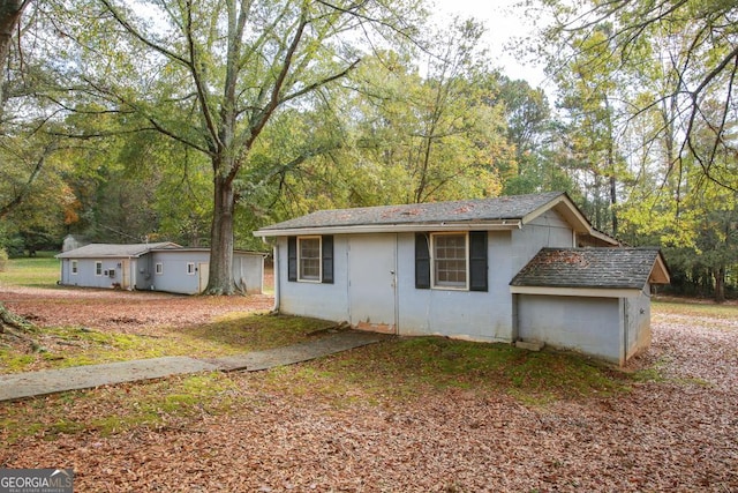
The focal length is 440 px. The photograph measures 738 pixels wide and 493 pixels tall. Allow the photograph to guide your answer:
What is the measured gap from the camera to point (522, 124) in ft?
120

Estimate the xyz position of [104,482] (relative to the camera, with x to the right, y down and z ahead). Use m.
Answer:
(-2.05, 1.82, 3.43)

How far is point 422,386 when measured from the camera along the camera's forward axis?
689 centimetres

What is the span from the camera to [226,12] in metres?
16.9

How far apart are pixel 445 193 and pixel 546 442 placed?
62.2 ft

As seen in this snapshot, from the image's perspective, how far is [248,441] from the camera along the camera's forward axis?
14.5 feet

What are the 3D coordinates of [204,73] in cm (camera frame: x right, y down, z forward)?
(-538, -567, 1451)

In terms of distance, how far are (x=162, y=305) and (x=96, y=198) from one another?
1420 inches

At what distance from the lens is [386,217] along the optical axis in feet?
35.2

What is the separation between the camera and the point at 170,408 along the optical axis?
200 inches

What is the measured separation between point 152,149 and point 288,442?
51.4ft

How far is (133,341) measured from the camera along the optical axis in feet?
28.2

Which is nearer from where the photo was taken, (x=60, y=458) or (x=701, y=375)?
(x=60, y=458)

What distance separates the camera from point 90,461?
3.72m

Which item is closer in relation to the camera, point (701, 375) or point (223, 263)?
point (701, 375)

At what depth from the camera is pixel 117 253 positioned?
997 inches

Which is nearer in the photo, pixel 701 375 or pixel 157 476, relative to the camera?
pixel 157 476

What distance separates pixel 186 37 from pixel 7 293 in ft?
48.1

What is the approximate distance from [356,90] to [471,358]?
454 inches

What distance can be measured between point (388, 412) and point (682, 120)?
6.16 metres

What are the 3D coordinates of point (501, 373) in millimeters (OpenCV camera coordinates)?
(2224, 2136, 7457)

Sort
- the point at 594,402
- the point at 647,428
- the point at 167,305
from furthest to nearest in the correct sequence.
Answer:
the point at 167,305 > the point at 594,402 > the point at 647,428

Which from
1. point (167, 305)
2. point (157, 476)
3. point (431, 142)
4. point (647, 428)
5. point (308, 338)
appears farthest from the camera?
point (431, 142)
